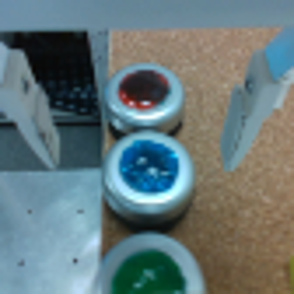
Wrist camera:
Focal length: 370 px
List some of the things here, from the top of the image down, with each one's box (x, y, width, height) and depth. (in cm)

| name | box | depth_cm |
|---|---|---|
| black keyboard | [14, 32, 84, 87] | 199.2 |
| silver jar blue gem | [102, 130, 94, 94] | 25.3 |
| silver metal plate | [0, 168, 102, 126] | 74.6 |

